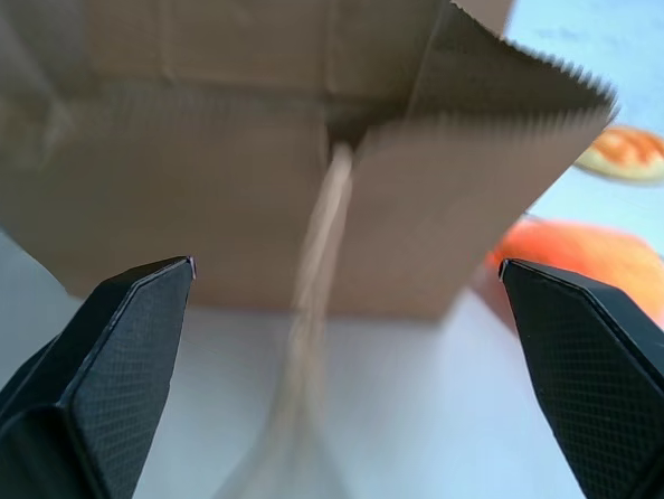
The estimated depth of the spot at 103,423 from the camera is 2.4 inches.
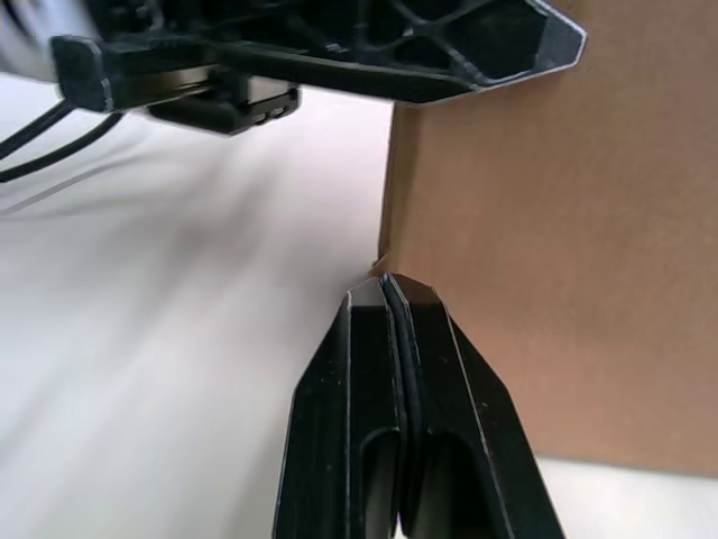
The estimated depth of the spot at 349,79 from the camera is 3.3 inches.
